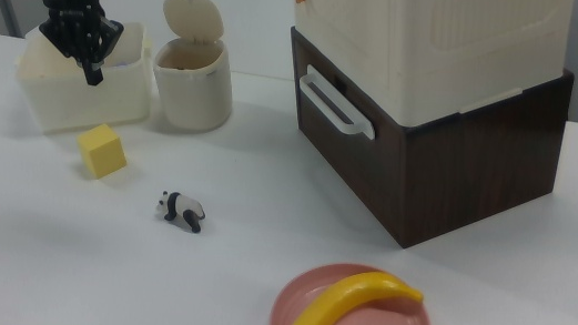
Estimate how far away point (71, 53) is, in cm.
93.5
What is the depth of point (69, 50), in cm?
93.4
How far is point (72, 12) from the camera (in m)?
0.891
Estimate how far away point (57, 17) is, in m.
0.908
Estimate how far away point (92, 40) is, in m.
0.919
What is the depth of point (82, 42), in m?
0.904
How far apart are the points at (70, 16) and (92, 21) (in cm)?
3.5
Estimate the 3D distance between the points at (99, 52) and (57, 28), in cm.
7.5
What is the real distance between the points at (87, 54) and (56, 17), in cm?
6.5
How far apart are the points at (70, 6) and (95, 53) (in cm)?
8.1
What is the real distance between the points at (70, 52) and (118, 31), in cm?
8.8
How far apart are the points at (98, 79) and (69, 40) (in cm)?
6.9
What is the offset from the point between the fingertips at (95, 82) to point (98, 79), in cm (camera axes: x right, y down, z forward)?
0.6, -0.4, -1.6
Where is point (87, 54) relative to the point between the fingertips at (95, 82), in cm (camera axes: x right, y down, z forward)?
-0.5, -3.6, -4.0
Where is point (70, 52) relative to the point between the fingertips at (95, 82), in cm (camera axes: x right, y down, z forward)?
-3.1, -4.1, -2.6
